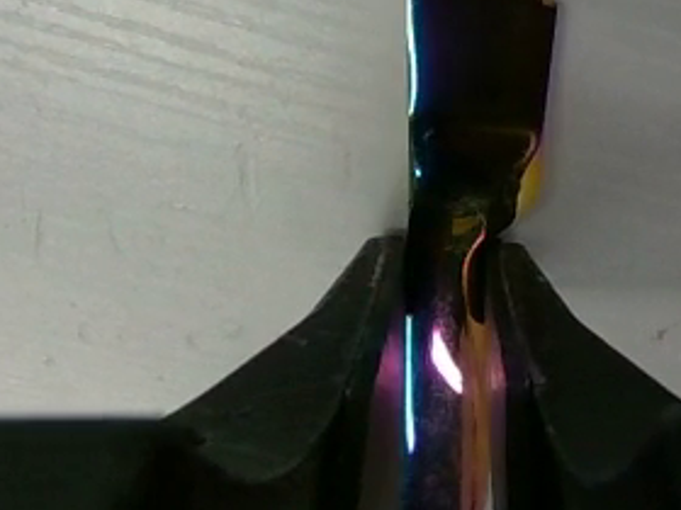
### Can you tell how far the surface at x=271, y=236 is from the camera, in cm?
approx. 15.2 cm

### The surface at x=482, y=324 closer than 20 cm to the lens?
yes

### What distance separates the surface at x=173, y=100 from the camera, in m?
approx. 0.140 m

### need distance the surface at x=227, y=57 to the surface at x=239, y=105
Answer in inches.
approx. 0.3 in

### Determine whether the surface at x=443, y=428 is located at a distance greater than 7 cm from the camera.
yes

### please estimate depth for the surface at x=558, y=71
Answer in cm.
approx. 12.7 cm

